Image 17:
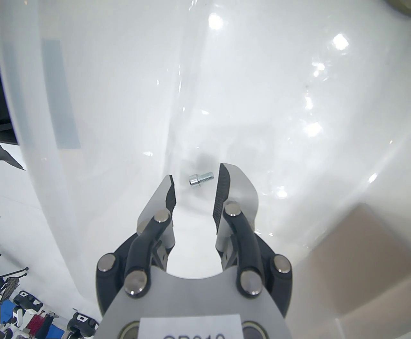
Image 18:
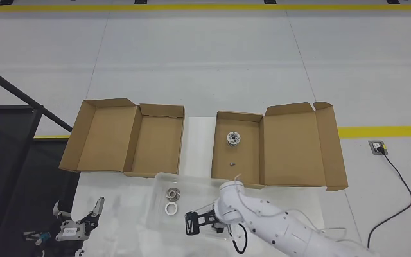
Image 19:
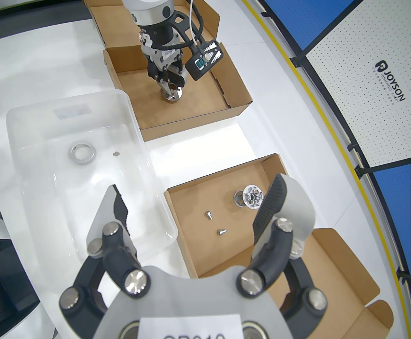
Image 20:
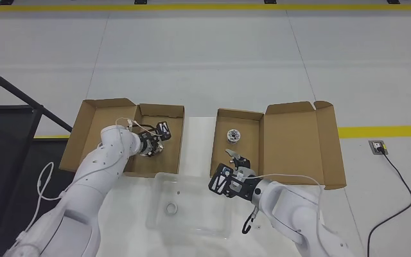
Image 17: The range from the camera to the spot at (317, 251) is 0.149 meters.
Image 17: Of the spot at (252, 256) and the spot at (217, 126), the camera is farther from the spot at (217, 126).
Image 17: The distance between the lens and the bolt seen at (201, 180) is 0.148 meters.
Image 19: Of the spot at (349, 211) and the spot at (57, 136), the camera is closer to the spot at (57, 136).
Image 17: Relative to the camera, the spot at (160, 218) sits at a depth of 0.083 meters.
